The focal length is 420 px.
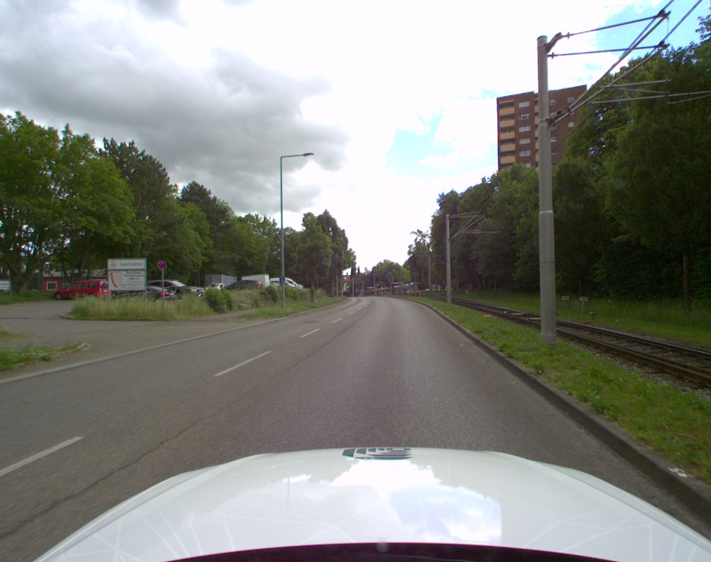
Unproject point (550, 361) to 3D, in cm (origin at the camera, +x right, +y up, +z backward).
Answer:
(352, -142, -736)

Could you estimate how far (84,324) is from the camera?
1990cm

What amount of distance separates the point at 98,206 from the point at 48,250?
6.05m

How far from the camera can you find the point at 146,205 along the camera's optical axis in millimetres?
43463

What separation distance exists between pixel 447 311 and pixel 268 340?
12.5 meters

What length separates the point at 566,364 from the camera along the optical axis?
7.03 meters

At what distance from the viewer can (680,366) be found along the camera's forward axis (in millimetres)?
7586

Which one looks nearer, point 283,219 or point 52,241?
point 283,219

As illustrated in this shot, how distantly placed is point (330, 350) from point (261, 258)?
2499 inches

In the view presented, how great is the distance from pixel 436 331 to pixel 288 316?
1261 centimetres

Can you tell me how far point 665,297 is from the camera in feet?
81.4

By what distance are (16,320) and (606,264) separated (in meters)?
36.1

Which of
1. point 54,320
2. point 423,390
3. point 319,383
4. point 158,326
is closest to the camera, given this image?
point 423,390

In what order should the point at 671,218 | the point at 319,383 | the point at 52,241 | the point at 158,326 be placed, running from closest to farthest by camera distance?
the point at 319,383, the point at 671,218, the point at 158,326, the point at 52,241

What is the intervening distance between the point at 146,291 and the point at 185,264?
120ft

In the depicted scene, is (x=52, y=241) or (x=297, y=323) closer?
(x=297, y=323)

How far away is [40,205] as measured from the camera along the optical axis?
1226 inches

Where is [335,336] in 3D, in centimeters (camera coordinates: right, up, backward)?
(-63, -182, -1374)

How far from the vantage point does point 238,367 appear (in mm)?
8522

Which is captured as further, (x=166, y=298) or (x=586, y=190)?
(x=586, y=190)

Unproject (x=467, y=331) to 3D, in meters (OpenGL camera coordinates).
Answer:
(3.48, -1.56, -12.85)

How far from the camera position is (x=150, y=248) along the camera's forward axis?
4514 centimetres

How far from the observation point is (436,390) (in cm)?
617
